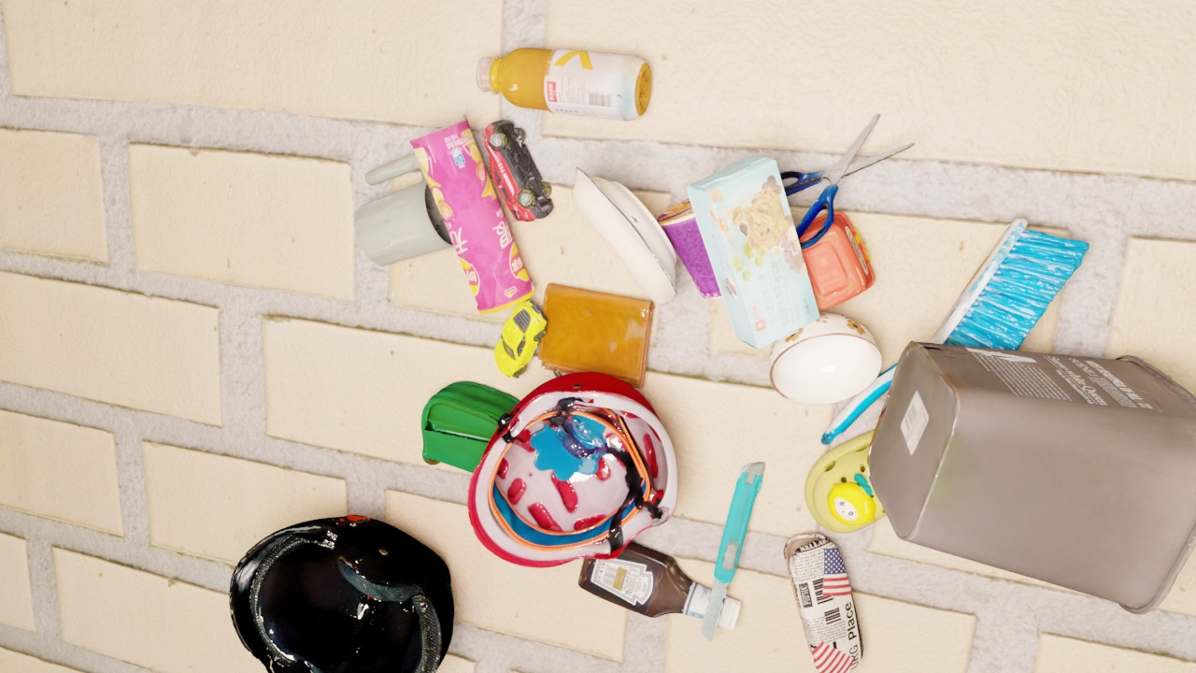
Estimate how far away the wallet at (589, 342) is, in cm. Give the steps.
Edge pixels: (542, 307), (652, 325)
Real span ≈ 13.0 cm
Span in the image = √((652 - 542)² + (325 - 307)²) = 111 px
Focal length ≈ 860 px
Depth = focal length · real span / span in the image = 860 · 13.0 / 111 = 100.7 cm
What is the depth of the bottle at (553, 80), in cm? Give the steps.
Edge pixels: (477, 71), (652, 91)
Real span ≈ 19.0 cm
Span in the image = √((652 - 477)² + (91 - 71)²) = 176 px
Depth = focal length · real span / span in the image = 860 · 19.0 / 176 = 92.8 cm
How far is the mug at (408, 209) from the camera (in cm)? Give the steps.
Edge pixels: (373, 168), (410, 258)
Real span ≈ 11.5 cm
Span in the image = √((410 - 373)² + (258 - 168)²) = 97 px
Depth = focal length · real span / span in the image = 860 · 11.5 / 97 = 102.0 cm
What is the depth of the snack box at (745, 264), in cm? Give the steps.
Edge pixels: (728, 166), (782, 337)
Real span ≈ 17.3 cm
Span in the image = √((782 - 728)² + (337 - 166)²) = 179 px
Depth = focal length · real span / span in the image = 860 · 17.3 / 179 = 83.1 cm
